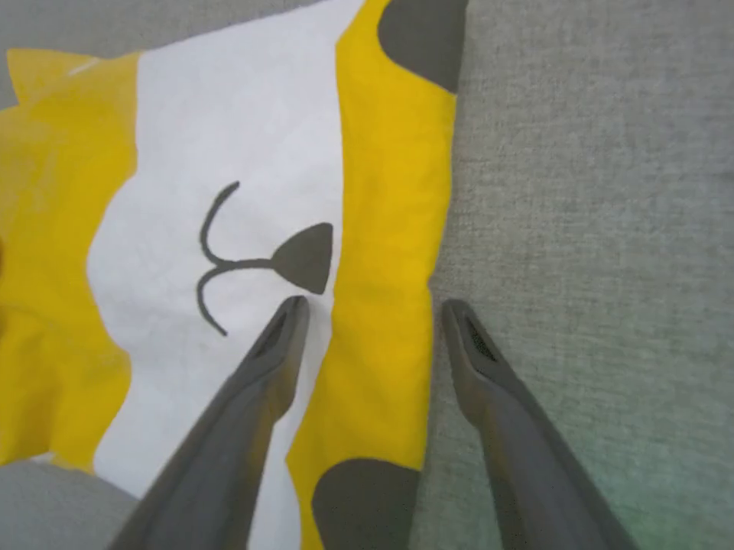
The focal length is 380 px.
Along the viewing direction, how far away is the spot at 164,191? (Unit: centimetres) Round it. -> 14 cm or so.
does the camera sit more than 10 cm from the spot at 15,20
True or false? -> true
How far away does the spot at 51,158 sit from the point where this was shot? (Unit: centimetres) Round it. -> It's 17 cm away.
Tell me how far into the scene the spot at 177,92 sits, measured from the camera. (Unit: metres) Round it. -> It's about 0.14 m away.
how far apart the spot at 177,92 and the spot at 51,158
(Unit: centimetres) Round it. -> roughly 8 cm
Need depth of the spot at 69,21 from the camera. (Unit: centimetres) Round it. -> Roughly 19 cm.
